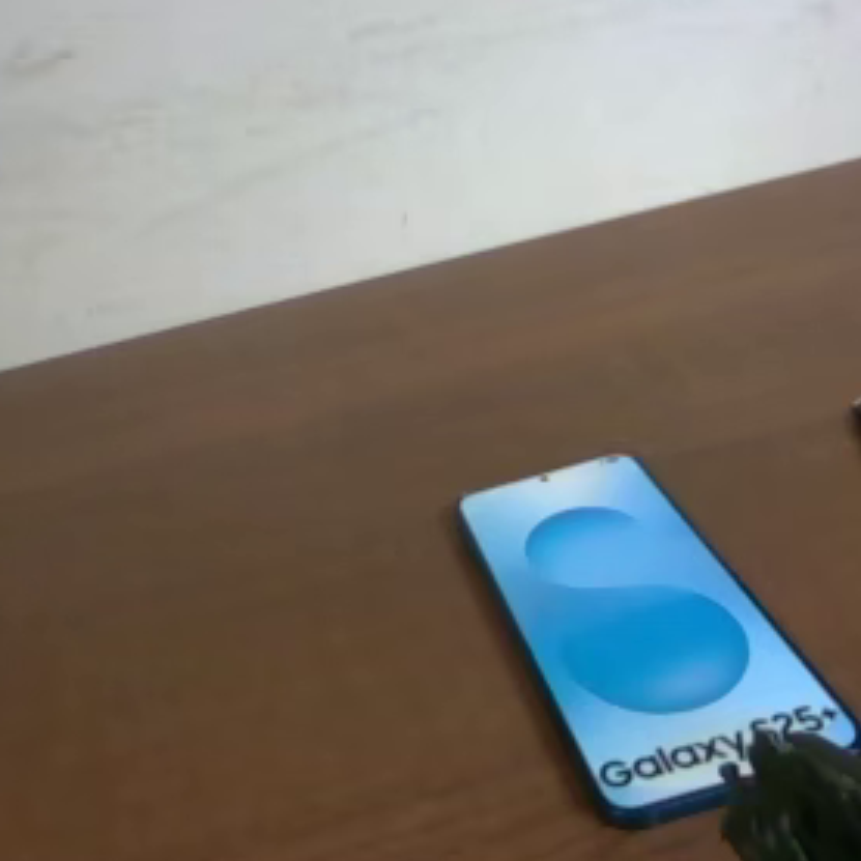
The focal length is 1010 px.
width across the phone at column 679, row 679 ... 7.5 centimeters
